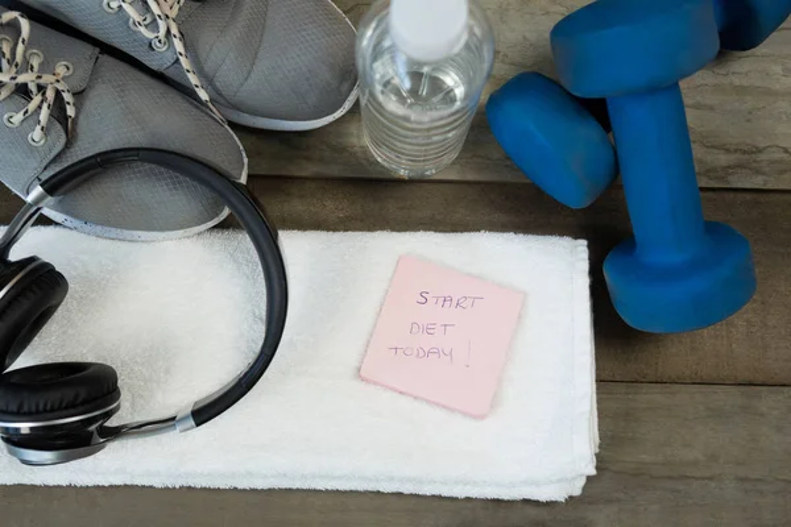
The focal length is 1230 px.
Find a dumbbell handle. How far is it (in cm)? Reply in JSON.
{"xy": [658, 173], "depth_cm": 65.5}
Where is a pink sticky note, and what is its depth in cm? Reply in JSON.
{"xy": [443, 336], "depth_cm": 71.6}
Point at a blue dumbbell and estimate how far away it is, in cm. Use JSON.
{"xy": [554, 137], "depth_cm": 66.5}
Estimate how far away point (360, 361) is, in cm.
71.4
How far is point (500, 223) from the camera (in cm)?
74.1
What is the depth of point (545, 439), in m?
0.703
